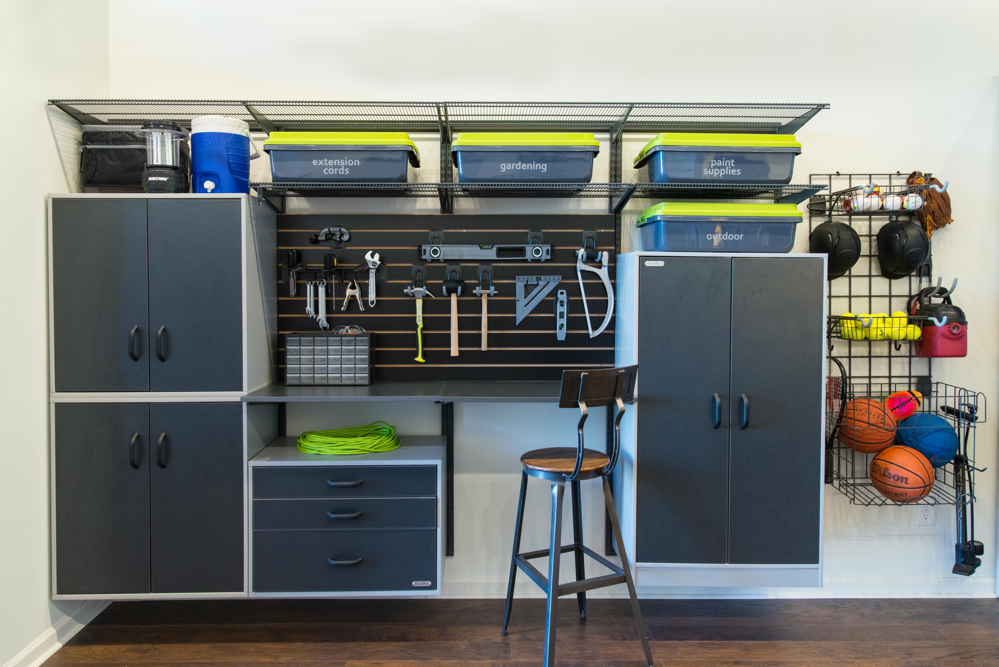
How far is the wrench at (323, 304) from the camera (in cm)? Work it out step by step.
Opposite edges: (320, 279), (323, 330)
Actual span across the view ≈ 24.7 cm
Span in the image = √((323 - 320)² + (330 - 279)²) = 51 px
Focal length ≈ 540 px
Distance from the camera = focal length × actual span / span in the image = 540 × 24.7 / 51 = 261.5 cm
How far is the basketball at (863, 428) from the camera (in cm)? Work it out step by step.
Opposite edges: (839, 426), (896, 426)
Actual span across the view ≈ 26.3 cm
Span in the image = 896 - 839 = 57 px
Distance from the camera = focal length × actual span / span in the image = 540 × 26.3 / 57 = 249.2 cm
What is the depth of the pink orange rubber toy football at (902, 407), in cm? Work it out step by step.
Opposite edges: (884, 402), (921, 402)
Actual span across the view ≈ 17.7 cm
Span in the image = 921 - 884 = 37 px
Distance from the camera = focal length × actual span / span in the image = 540 × 17.7 / 37 = 258.3 cm
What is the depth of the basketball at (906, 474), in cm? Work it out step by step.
Opposite edges: (869, 474), (934, 474)
Actual span across the view ≈ 29.3 cm
Span in the image = 934 - 869 = 65 px
Distance from the camera = focal length × actual span / span in the image = 540 × 29.3 / 65 = 243.4 cm
